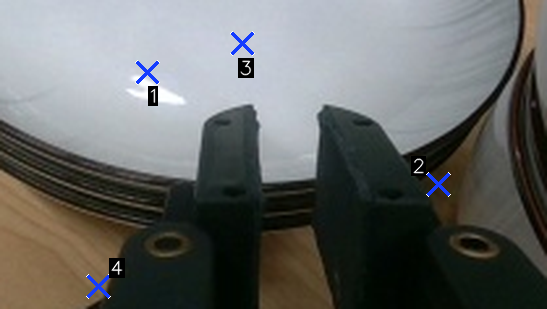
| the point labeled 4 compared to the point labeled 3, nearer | The point labeled 4. |
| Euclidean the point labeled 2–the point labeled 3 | 7.6 cm. |
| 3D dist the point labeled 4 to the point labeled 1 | 6.7 cm. |
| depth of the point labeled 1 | 17.3 cm. |
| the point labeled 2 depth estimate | 18.2 cm. |
